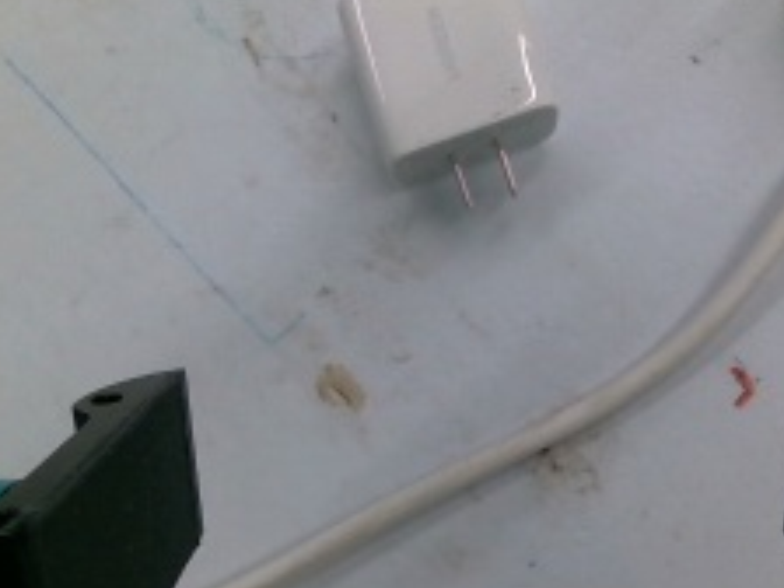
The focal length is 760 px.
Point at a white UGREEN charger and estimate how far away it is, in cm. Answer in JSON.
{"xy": [446, 47], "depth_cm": 19.7}
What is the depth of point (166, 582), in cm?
9.6
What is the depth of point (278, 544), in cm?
22.4
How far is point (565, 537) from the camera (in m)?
0.215
